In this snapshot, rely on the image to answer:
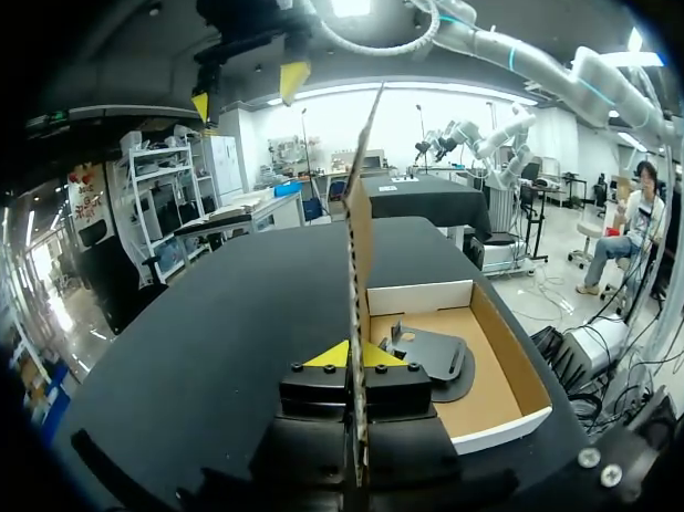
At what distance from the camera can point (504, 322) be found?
7.36 inches

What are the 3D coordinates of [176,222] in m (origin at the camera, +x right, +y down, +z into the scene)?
(-2.185, -0.446, 2.492)

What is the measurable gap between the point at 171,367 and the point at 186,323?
0.111 metres

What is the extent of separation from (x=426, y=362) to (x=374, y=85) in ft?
15.390

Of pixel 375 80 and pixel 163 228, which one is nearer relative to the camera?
pixel 163 228

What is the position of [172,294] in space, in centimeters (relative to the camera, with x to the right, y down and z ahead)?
(-40.5, 8.8, 44.1)

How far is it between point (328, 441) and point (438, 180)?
1.738 meters

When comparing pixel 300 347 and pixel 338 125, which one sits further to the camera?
pixel 338 125

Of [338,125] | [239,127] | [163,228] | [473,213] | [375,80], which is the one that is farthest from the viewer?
[338,125]

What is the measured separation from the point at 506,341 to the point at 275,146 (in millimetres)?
5052

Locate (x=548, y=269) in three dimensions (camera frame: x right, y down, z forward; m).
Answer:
(1.882, 0.110, 1.514)

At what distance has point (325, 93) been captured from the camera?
12.388ft

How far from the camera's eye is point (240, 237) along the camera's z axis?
791 mm

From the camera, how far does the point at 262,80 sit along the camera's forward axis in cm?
329.6

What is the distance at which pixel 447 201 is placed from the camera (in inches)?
43.79

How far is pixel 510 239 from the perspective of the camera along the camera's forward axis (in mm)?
1442

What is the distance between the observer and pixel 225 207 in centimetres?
152.9

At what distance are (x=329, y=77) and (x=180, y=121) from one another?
8.947 feet

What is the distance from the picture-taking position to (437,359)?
197 millimetres

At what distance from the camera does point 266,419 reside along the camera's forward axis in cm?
17.4

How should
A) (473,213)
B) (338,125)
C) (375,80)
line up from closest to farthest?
(473,213)
(375,80)
(338,125)

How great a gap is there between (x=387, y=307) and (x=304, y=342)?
11.5 cm
